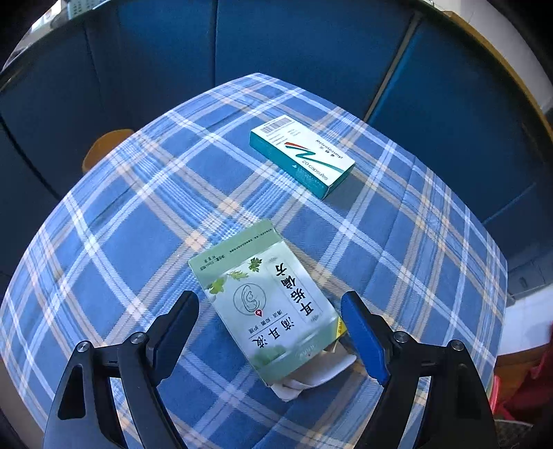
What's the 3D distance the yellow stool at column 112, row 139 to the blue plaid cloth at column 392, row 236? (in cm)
That's roughly 96.2 centimeters.
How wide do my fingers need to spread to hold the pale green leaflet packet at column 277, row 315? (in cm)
Approximately 5.5 centimeters.
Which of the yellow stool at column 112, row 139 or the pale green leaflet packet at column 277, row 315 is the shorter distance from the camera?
The pale green leaflet packet is closer.
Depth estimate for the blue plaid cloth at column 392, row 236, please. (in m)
0.174 meters or so.
